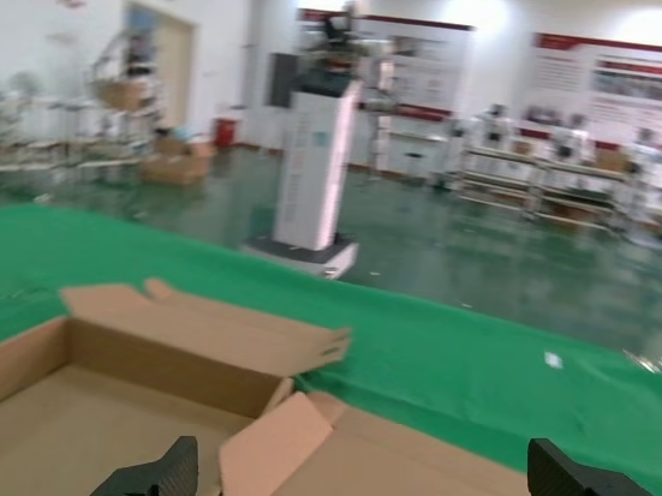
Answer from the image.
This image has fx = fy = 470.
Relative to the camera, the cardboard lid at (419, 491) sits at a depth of 382 mm.
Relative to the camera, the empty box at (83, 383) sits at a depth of 463 mm.
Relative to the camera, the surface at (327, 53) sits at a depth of 2590 mm.
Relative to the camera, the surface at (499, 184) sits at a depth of 5953 mm.
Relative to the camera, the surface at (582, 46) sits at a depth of 5764 mm.
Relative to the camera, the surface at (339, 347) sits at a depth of 531 mm.
